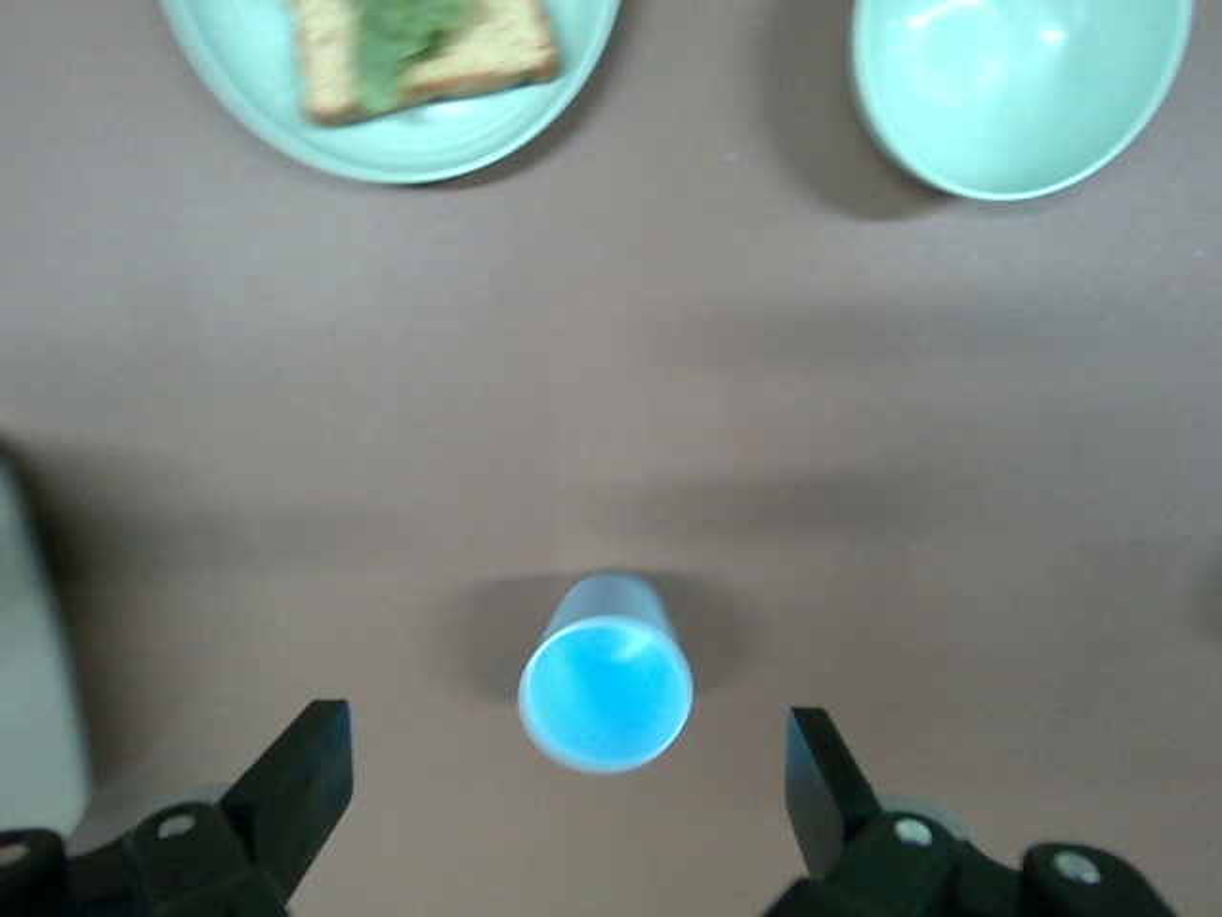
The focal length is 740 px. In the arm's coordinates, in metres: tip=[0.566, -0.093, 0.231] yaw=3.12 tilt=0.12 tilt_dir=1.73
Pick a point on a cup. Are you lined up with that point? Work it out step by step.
Cup: pixel (604, 692)
Going straight down, the gripper lands at: (588, 490)
Offset right in the picture ≈ 0.006 m
Offset up in the picture ≈ -0.107 m
Picture right, in the arm's axes = (cos(yaw), sin(yaw)) = (cos(3.12), sin(3.12)) = (-1.000, 0.022)
Picture up, in the arm's axes = (-sin(yaw), cos(yaw)) = (-0.022, -1.000)
Move = offset right × picture right + offset up × picture up = 0.006 × (-1.000, 0.022) + (-0.107) × (-0.022, -1.000) = (-0.004, 0.107) m
Target = tip + move = (0.566, -0.093) + (-0.004, 0.107) = (0.562, 0.014) m
Length of the move = √((-0.004)² + 0.107²) = 0.107 m
Lined up (within 0.02 m)? 0.107 ≥ 0.02, so no
